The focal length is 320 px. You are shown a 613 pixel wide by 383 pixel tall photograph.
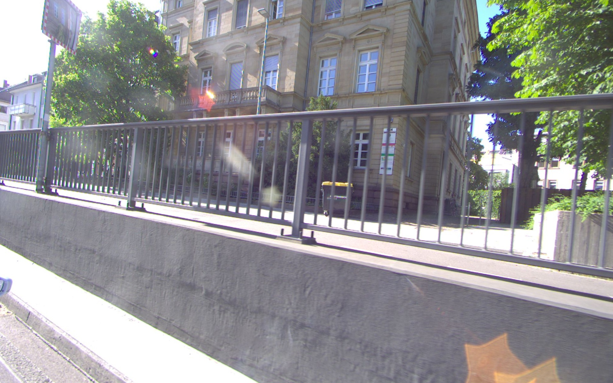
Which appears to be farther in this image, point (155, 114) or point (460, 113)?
point (155, 114)

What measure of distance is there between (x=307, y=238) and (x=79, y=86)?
19.0m

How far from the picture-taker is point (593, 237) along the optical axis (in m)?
5.76

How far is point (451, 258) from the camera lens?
19.9ft

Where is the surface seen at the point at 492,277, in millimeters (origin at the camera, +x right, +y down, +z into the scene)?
(2835, 1136, 4829)

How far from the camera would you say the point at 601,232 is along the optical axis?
5702 mm

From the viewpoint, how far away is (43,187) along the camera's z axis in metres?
4.97

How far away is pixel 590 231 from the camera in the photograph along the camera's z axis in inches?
228

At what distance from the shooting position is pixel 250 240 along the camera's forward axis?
612 centimetres

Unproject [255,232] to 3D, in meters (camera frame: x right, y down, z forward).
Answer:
(-1.21, 0.72, 7.31)

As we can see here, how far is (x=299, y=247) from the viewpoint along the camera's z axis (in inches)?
231

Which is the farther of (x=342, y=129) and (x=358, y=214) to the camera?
(x=358, y=214)

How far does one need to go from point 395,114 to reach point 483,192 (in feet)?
149

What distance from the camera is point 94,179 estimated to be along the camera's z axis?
4.24 m

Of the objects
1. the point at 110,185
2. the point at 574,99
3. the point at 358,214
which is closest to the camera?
the point at 574,99

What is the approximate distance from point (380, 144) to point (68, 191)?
14025 mm

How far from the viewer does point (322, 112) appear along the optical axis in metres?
2.42

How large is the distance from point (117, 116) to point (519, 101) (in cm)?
2556

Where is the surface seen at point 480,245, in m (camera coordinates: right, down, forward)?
(4.09, 1.03, 7.44)

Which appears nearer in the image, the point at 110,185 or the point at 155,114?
the point at 110,185

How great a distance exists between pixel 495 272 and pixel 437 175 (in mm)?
16293

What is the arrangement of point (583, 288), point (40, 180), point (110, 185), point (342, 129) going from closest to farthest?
point (342, 129) < point (110, 185) < point (583, 288) < point (40, 180)

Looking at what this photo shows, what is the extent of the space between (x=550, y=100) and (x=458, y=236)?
309 inches
